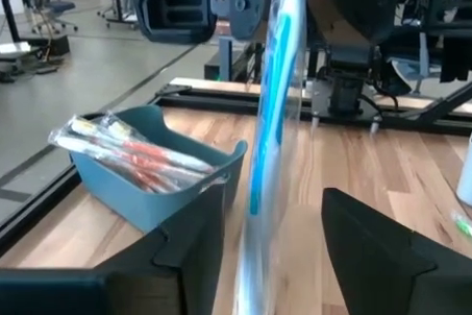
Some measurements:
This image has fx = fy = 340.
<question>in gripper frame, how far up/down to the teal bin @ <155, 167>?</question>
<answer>3.7 inches down</answer>
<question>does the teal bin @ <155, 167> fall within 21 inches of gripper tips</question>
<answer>yes</answer>
